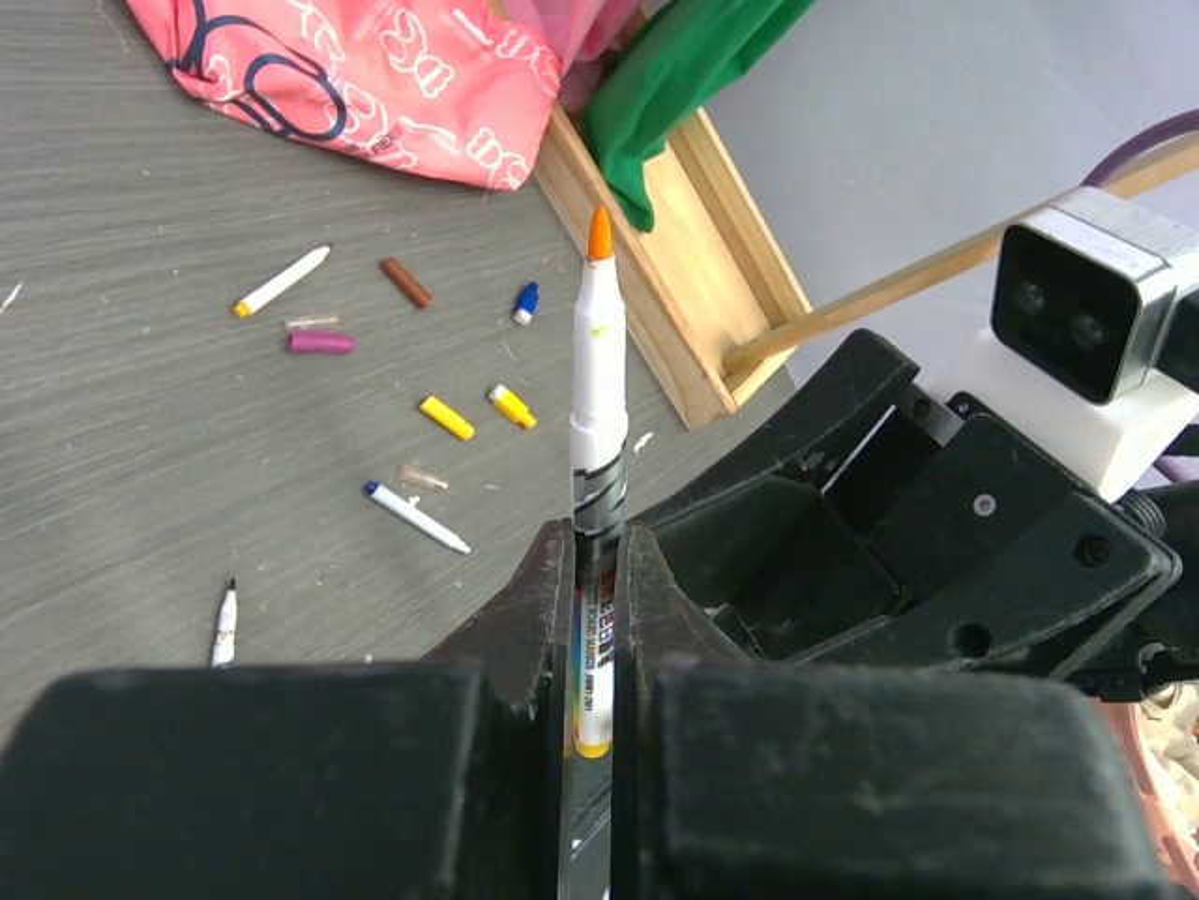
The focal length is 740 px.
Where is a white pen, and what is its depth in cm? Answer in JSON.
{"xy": [310, 261], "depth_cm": 47.9}
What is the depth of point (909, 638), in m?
0.167
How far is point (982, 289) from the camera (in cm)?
75.6
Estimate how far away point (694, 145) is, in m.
0.791
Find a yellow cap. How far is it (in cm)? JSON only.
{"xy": [510, 404], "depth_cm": 55.3}
